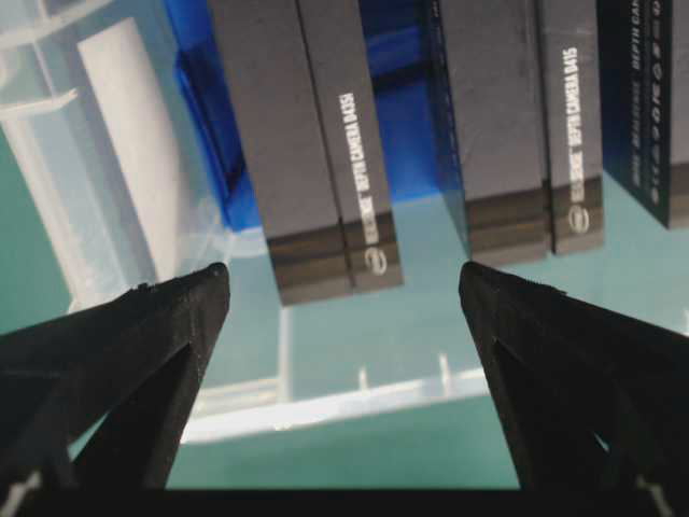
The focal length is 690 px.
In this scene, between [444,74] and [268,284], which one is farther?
[268,284]

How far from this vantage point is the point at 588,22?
240 millimetres

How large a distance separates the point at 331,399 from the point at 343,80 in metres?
0.114

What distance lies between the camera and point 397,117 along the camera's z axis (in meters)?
0.339

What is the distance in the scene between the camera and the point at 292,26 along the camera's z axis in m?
0.236

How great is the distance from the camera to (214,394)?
256mm

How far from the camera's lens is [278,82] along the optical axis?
24.4cm

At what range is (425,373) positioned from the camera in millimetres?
247

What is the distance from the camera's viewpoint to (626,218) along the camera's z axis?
0.308 meters

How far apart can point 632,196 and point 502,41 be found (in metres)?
0.104

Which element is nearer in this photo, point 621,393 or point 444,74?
point 621,393

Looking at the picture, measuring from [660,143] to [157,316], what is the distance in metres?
0.215

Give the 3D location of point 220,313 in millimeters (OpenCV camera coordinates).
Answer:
(-27, 14, 162)

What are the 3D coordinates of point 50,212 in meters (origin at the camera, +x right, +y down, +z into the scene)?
(-0.089, -0.013, 0.214)

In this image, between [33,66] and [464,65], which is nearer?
[33,66]

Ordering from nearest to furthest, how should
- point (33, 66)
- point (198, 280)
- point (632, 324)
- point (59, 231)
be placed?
point (632, 324)
point (198, 280)
point (33, 66)
point (59, 231)

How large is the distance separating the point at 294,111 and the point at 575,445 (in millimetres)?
161

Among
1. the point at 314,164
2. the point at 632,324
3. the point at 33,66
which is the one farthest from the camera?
the point at 314,164

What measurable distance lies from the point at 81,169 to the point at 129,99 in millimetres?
44

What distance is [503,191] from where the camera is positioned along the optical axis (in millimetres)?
261

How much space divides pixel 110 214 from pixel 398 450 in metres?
0.309

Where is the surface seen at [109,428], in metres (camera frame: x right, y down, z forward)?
(-0.043, 0.033, 0.129)

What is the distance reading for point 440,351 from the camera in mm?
255
